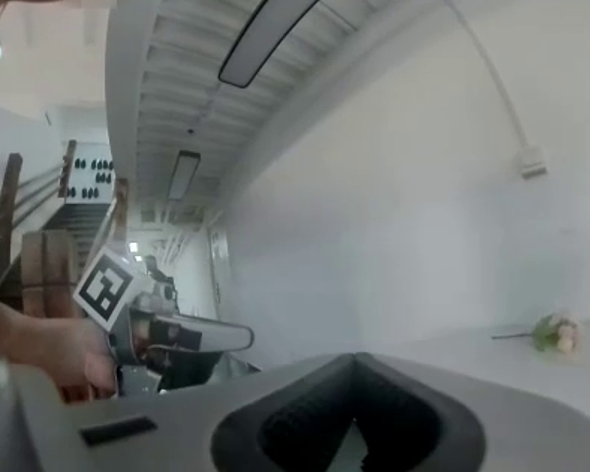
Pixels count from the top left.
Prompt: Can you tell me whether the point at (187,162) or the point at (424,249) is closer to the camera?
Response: The point at (424,249).

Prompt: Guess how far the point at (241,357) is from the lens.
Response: About 2.83 meters.

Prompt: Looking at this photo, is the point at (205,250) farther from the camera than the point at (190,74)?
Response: Yes.

